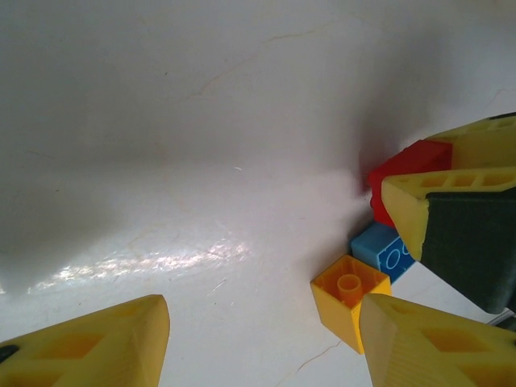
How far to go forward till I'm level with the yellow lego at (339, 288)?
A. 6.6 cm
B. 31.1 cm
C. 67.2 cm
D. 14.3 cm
A.
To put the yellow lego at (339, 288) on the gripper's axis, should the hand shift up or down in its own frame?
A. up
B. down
B.
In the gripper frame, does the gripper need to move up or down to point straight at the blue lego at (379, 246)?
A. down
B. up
A.
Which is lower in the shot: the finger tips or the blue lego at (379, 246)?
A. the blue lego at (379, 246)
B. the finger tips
B.
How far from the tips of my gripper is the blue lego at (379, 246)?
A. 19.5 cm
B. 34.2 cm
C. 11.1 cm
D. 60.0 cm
C.
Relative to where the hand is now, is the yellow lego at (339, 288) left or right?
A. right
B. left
A.
